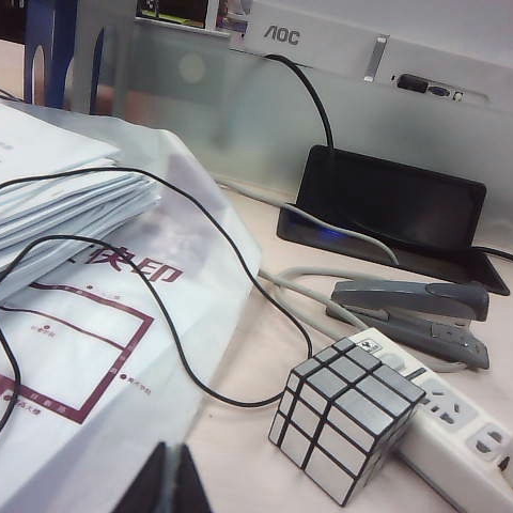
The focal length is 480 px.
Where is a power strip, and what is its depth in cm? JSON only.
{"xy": [453, 442], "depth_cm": 27.8}
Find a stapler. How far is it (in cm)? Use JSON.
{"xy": [392, 307], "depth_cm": 41.0}
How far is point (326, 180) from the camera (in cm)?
62.2
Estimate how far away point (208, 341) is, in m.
0.337
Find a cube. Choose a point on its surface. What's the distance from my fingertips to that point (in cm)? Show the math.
Where the fingertips would meet: pixel (172, 452), depth ~ 9.5 cm
Cube: pixel (346, 408), depth ~ 25.4 cm
Forward = object depth - fingertip depth = 25.4 - 9.5 = 15.9 cm
Right of the fingertips ~ 7.6 cm
Down from the fingertips ~ 4.1 cm
Straight-line distance = sqrt(forward**2 + right**2 + down**2) = sqrt(15.9**2 + 7.6**2 + 4.1**2) = 18.1 cm
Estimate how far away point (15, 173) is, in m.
0.366
